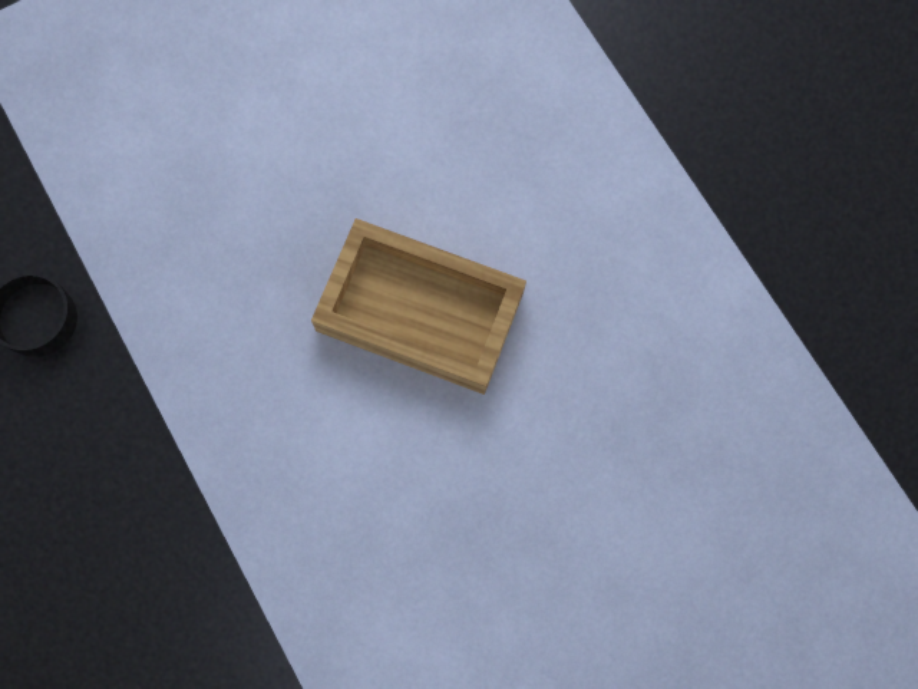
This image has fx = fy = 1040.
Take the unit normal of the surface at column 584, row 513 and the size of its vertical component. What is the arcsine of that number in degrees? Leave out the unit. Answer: 90
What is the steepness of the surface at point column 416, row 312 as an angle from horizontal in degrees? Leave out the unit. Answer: 0
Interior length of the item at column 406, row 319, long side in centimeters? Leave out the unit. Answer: 6.3
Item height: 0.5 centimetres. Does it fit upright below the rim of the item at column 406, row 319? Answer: yes
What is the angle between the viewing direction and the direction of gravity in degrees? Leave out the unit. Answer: 15
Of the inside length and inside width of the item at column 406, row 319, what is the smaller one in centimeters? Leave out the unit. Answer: 3.5
